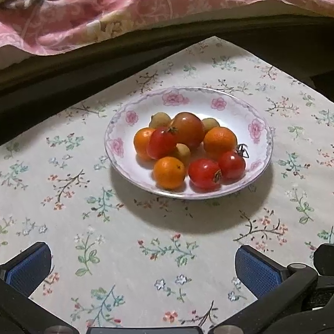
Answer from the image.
Q1. If I drew a straight line from the table seen at (88, 214) to the point at (196, 164), how long would it be? A rough figure will do.
A1. 12 centimetres

Q2. Distance of the point at (54, 312) relative to the point at (250, 58)? A rough figure will do.
A2. 51 centimetres

Q3. What's the length of the vector from the point at (33, 141) to the point at (90, 273)? A rough figure will do.
A3. 21 centimetres

Q4. In terms of depth, which comes first from the camera: the point at (196, 164) or the point at (33, 141)?
A4. The point at (196, 164)

Q5. Distance of the table seen at (88, 214) from the lens? A rough figure will do.
A5. 28 centimetres

Q6. Which of these two is further from the camera: the point at (54, 312), the point at (279, 291)?
A6. The point at (54, 312)

Q7. Is the point at (250, 58) in excess of 100 centimetres from the lens? (Y/N)
A7. N

Q8. Tell me the distance from the camera to the point at (141, 180). A rough figure will do.
A8. 28 centimetres

